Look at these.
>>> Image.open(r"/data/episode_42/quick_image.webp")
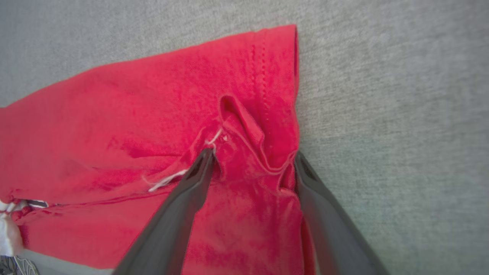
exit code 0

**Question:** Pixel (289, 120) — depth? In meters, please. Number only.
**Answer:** 0.087

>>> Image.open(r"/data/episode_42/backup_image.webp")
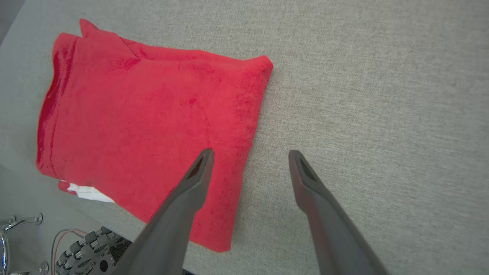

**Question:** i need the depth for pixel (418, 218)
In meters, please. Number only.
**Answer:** 0.123

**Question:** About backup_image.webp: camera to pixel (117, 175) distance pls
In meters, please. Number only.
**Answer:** 0.183

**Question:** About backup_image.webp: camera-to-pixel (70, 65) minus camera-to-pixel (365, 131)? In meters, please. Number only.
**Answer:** 0.050

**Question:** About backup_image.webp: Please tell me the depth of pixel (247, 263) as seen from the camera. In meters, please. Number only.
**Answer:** 0.154

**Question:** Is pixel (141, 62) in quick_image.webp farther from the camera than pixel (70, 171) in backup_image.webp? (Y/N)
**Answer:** N

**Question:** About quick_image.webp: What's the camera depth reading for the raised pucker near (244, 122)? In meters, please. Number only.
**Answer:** 0.091

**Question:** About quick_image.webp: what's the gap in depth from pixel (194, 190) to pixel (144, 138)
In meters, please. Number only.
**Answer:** 0.039

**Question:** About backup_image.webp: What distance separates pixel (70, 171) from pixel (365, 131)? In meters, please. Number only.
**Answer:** 0.290

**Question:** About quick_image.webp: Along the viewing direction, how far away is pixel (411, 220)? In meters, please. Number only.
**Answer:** 0.079

